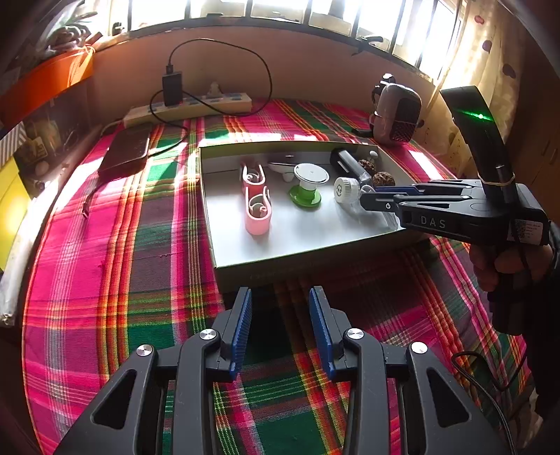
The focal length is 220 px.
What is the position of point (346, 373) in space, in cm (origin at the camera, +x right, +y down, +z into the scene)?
(2.4, 4.9, 6.4)

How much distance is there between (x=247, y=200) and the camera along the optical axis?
0.180 m

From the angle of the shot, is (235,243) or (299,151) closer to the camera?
(235,243)

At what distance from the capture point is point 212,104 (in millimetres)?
332

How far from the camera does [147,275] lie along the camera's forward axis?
14.4 cm

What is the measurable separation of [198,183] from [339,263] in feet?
0.533

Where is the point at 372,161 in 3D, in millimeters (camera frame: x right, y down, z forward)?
(127, -105, 261)

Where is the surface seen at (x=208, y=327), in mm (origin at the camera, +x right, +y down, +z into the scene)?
(-48, 60, 129)

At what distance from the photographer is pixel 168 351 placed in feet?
0.228

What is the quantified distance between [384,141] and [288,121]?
0.622ft

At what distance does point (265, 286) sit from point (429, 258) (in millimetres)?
181

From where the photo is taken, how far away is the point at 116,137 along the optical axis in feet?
0.850

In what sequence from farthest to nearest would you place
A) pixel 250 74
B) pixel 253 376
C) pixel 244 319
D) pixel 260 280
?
1. pixel 250 74
2. pixel 260 280
3. pixel 253 376
4. pixel 244 319

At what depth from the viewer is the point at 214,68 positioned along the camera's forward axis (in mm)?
363

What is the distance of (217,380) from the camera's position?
0.065 meters

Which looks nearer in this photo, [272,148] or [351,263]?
[351,263]

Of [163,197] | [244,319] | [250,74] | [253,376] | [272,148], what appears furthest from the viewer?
[250,74]

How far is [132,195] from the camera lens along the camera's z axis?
19.2 cm

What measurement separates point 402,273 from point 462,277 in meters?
0.103

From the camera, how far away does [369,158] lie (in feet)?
0.860

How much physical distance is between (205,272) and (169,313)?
1.65 inches

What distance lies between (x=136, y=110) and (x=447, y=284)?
22.75 inches

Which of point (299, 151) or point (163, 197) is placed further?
point (299, 151)
